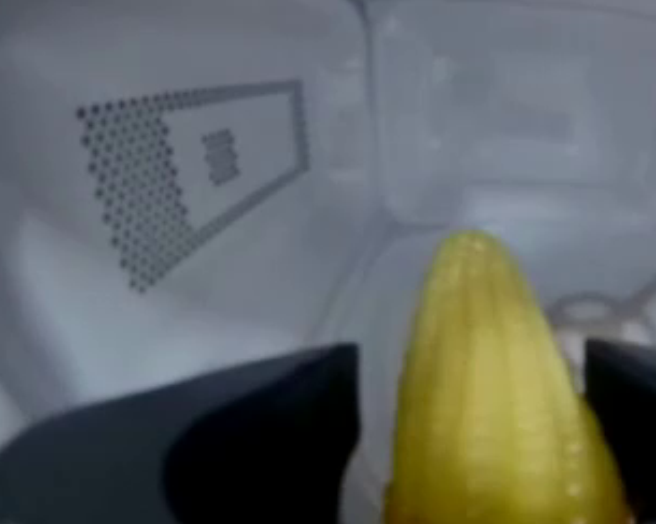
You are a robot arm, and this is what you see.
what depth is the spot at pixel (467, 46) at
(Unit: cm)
Estimated at 17.5 cm.
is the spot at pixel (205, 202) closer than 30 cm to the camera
yep
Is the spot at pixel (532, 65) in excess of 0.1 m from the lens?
yep
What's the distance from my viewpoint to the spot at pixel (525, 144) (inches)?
It's about 7.6 in away.
